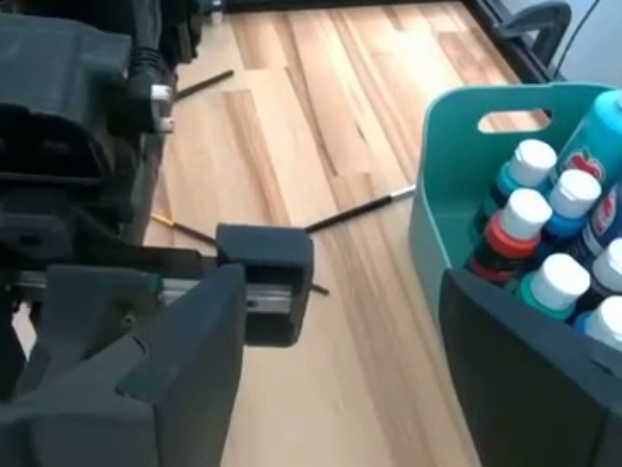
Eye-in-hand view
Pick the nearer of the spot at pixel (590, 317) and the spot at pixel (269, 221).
spot at pixel (590, 317)
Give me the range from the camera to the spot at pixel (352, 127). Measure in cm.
52.4
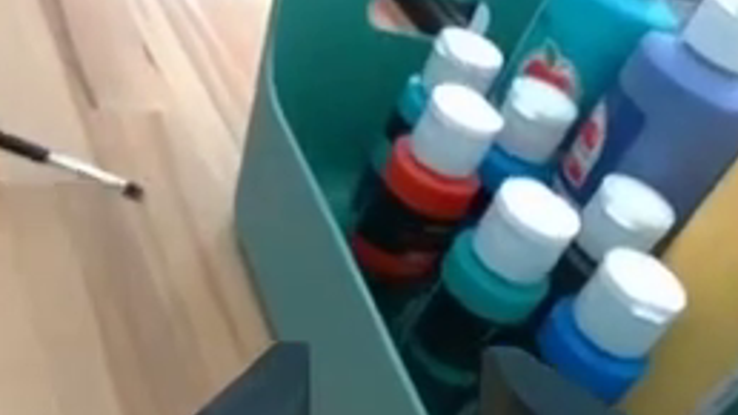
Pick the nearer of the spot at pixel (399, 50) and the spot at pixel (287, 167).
spot at pixel (287, 167)
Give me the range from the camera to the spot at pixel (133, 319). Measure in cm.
32.2
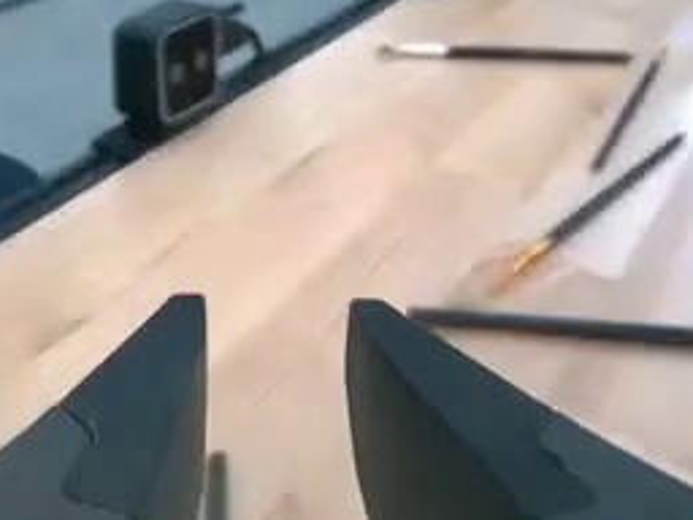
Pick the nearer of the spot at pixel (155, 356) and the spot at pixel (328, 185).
spot at pixel (155, 356)
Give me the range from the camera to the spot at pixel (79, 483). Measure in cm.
6.1
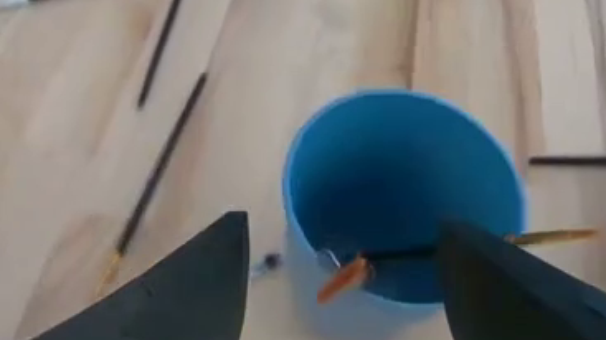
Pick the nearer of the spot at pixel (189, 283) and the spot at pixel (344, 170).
spot at pixel (189, 283)
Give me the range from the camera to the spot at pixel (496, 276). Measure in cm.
8.3
